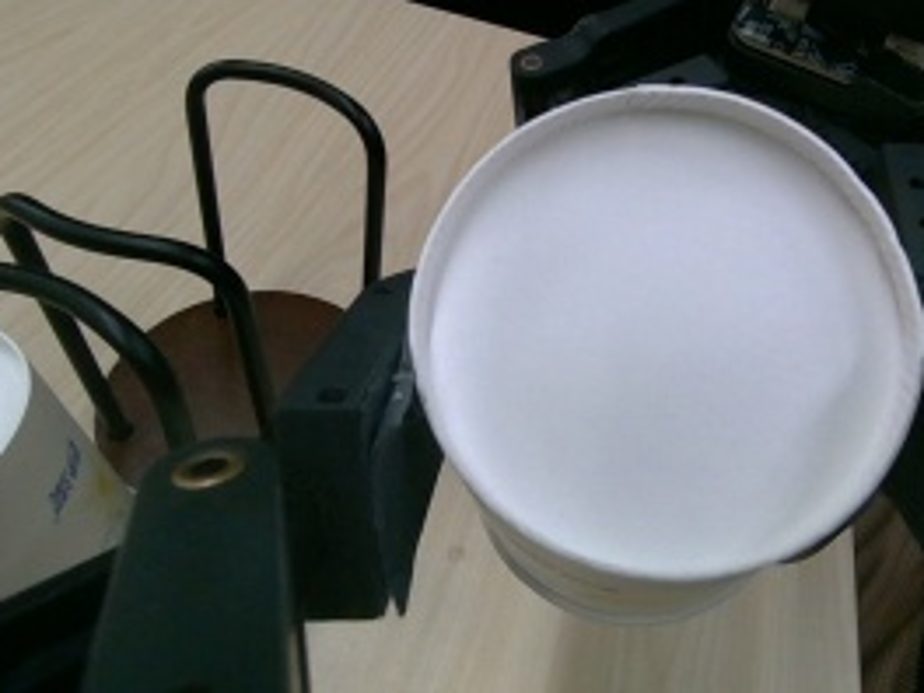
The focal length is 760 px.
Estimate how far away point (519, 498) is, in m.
0.07
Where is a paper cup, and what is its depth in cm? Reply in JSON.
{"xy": [666, 334], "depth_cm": 8.0}
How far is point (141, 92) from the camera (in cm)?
43.2
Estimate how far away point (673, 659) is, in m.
0.26
